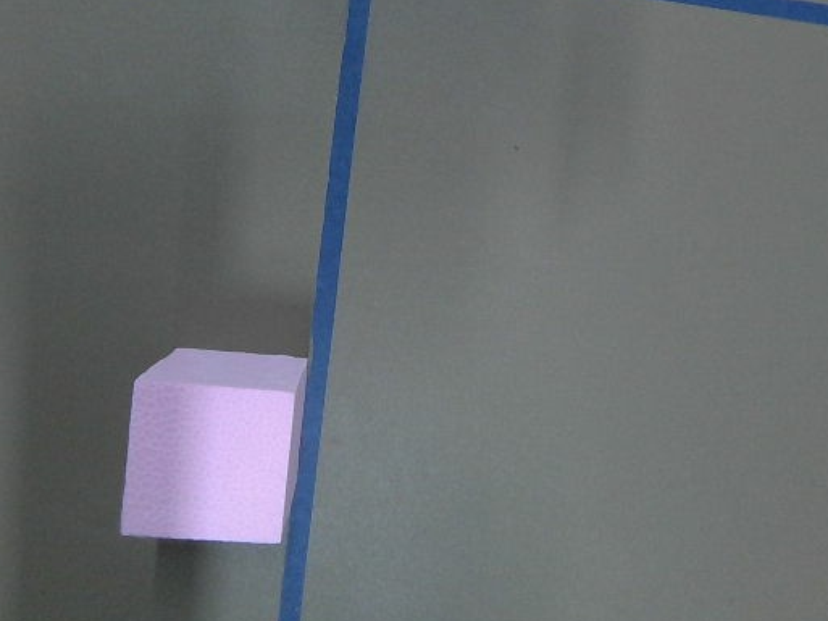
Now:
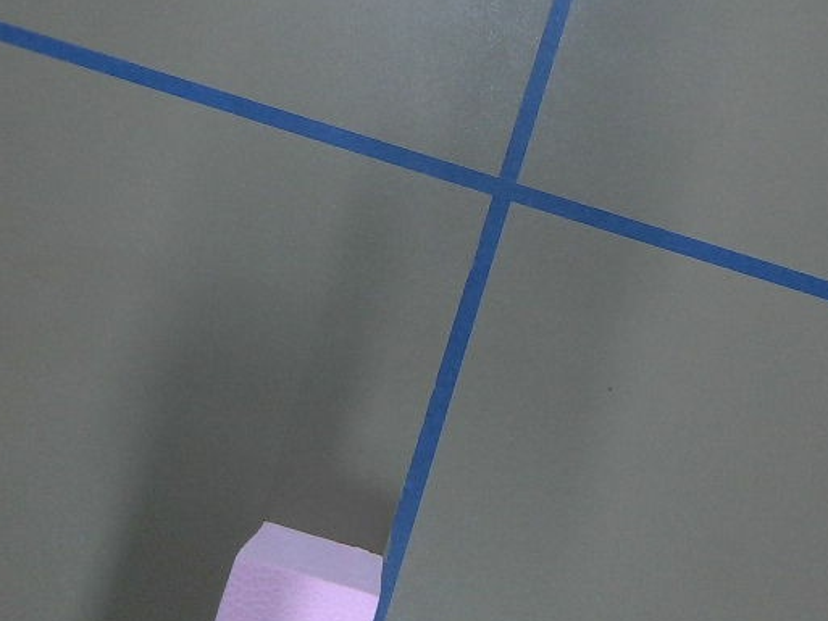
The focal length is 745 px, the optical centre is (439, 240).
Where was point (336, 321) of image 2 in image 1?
[205, 127]
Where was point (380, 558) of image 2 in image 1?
[304, 361]
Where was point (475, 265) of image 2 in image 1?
[348, 38]
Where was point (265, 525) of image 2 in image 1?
[175, 351]
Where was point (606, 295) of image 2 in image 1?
[497, 48]
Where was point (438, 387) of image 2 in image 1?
[332, 179]
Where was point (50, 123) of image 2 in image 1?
out of view
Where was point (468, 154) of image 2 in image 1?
out of view
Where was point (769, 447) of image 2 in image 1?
[688, 178]
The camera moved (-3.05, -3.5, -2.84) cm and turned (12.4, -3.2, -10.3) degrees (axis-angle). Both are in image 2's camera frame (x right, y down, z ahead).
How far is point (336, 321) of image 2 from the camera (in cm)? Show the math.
In image 1: (205, 127)
Lens distortion: small
With the camera's turn undone = (205, 127) rotated by (-12.4, 3.2, 10.3) degrees = (262, 254)
Shift in x = 262 - 336 = -74 px
Pixels from centre = 262 - 439 = -177 px
Depth = (focal length * move right - pixels from centre * move ahead) / shift = (745 * (-3.05) - (-177) * (-2.84)) / (-74) = (-2272.25 - 502.68) / (-74) = -2774.93 / (-74) = 37.5 cm
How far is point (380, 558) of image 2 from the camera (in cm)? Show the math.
In image 1: (304, 361)
Lens distortion: small
With the camera's turn undone = (304, 361) rotated by (-12.4, 3.2, 10.3) degrees = (305, 508)
Shift in x = 305 - 380 = -75 px
Pixels from centre = 305 - 439 = -134 px
Depth = (focal length * move right - pixels from centre * move ahead) / shift = (745 * (-3.05) - (-134) * (-2.84)) / (-75) = (-2272.25 - 380.56) / (-75) = -2652.81 / (-75) = 35.4 cm
